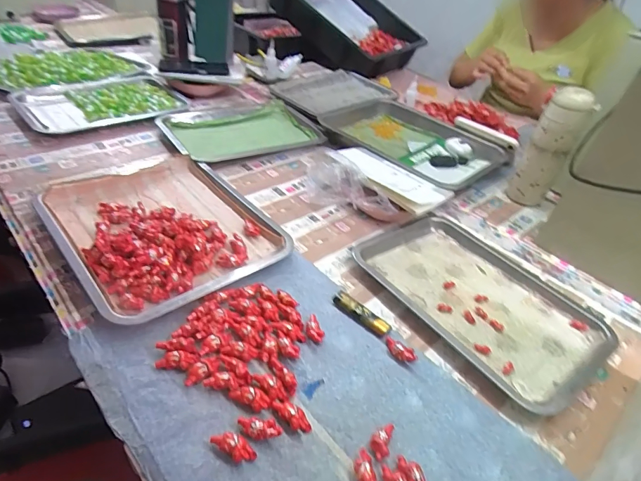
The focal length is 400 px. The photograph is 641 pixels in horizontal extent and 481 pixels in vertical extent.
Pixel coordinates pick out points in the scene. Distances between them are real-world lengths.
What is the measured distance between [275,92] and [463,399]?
867 mm

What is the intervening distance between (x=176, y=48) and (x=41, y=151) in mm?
556

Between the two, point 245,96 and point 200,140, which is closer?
point 200,140

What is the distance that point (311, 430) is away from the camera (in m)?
0.37

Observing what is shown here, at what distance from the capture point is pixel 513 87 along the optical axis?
1.01 metres

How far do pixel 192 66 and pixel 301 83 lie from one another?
0.28m

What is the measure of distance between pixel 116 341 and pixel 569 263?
0.68 meters

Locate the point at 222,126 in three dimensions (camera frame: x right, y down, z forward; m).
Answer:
(-0.212, -0.243, 0.859)

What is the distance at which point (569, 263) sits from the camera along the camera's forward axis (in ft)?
2.17

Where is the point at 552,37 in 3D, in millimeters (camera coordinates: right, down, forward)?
(584, -509, 1048)

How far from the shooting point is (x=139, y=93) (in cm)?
89.7

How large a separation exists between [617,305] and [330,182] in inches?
18.07

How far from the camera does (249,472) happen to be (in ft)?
1.10

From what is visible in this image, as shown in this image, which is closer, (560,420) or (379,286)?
(560,420)

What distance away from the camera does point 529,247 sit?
0.67 metres

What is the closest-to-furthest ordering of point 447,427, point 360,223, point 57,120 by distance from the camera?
point 447,427 < point 360,223 < point 57,120

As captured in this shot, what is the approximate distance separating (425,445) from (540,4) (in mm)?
1056

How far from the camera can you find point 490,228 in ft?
2.27

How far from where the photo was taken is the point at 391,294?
1.744 feet

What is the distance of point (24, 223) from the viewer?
54.3 centimetres

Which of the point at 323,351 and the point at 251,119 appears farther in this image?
the point at 251,119

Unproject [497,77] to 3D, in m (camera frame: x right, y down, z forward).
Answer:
(0.456, -0.417, 1.060)

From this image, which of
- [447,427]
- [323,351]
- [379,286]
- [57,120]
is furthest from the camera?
[57,120]
